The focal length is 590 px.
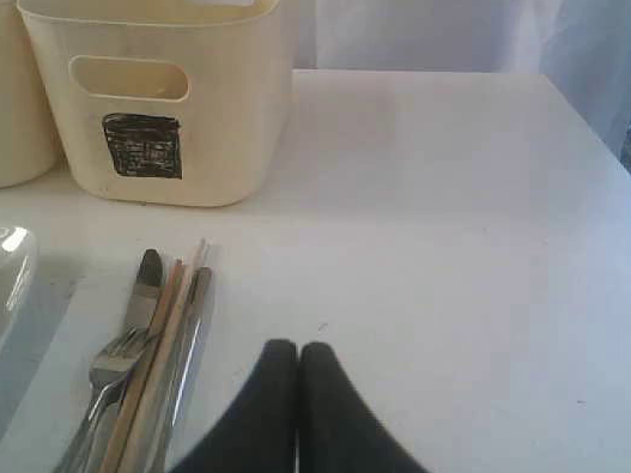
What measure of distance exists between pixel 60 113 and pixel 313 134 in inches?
8.99

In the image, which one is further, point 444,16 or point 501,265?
point 444,16

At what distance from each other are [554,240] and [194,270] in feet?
0.819

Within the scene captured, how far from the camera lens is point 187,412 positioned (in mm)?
301

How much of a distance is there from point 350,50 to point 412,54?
79mm

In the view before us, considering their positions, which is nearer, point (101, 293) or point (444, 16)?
point (101, 293)

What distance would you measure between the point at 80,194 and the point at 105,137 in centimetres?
7.9

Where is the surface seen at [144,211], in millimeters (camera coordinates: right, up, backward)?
(-130, 19, -446)

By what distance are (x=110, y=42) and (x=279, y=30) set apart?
0.394 feet

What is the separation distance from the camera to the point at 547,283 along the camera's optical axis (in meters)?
0.383

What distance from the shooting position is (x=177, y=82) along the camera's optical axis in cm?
42.2

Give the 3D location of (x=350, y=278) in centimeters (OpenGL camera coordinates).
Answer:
(2.3, -2.7, -38.6)

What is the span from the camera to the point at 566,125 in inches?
22.26

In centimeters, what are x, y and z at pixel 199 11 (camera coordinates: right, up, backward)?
(-11.5, 22.3, -57.9)

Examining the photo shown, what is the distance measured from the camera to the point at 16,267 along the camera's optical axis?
393 mm

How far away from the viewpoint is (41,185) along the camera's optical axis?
0.480m

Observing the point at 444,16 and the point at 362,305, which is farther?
the point at 444,16

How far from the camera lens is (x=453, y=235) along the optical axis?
0.424m

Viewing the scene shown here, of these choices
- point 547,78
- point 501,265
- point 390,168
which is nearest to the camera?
point 501,265

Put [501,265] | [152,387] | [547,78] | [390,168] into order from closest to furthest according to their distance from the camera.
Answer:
[152,387] → [501,265] → [390,168] → [547,78]

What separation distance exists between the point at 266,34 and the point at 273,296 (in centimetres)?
17.1

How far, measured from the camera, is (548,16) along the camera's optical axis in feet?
2.309

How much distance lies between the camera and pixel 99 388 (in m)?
0.310
